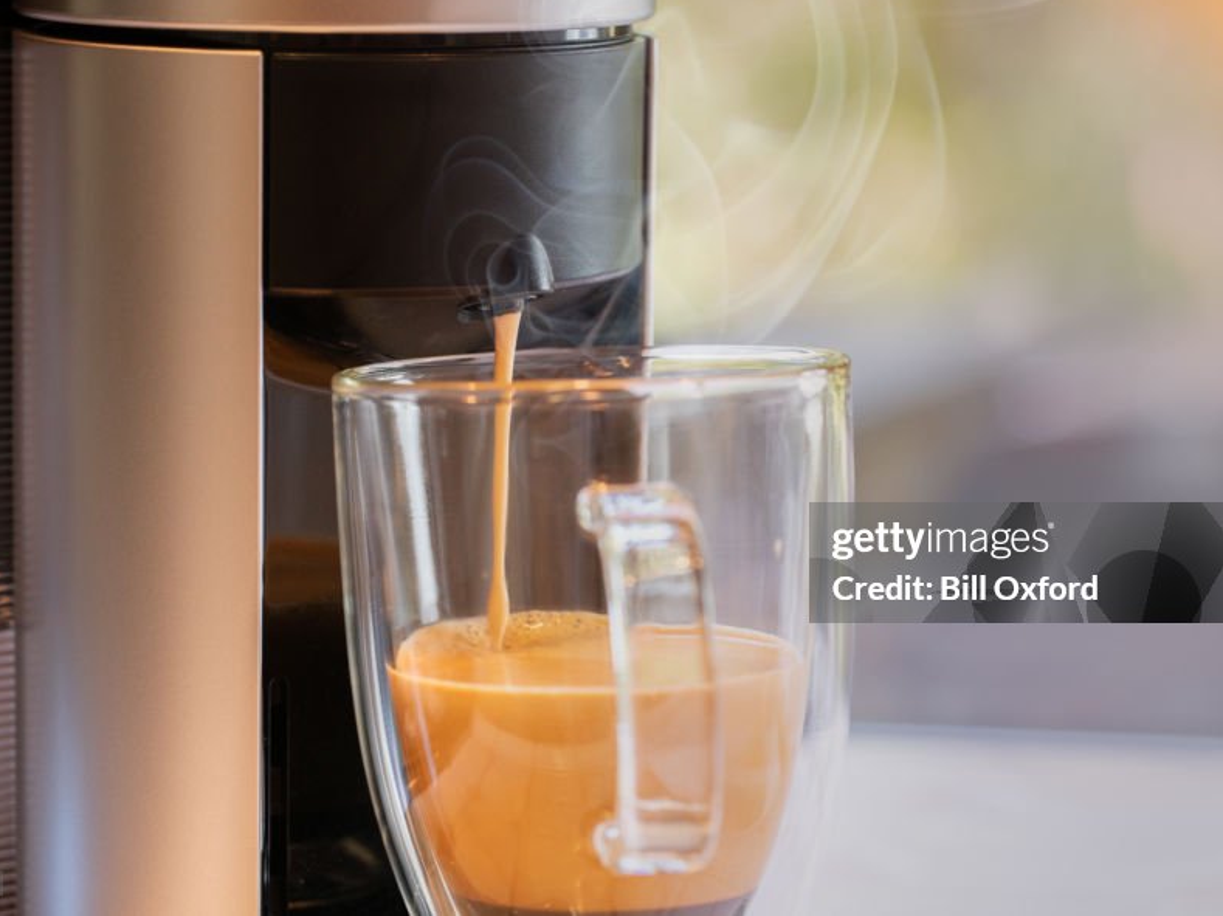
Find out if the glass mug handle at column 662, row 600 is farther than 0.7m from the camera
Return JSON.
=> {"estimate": false}
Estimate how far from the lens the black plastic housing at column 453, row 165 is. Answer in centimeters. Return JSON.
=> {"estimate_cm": 54.7}
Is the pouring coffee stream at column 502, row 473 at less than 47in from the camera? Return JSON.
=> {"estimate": true}
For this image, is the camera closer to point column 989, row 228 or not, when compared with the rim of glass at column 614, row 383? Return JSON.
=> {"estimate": false}
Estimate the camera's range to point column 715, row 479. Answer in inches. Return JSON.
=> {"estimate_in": 19.3}
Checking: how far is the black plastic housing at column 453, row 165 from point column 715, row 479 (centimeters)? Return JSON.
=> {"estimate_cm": 9.2}
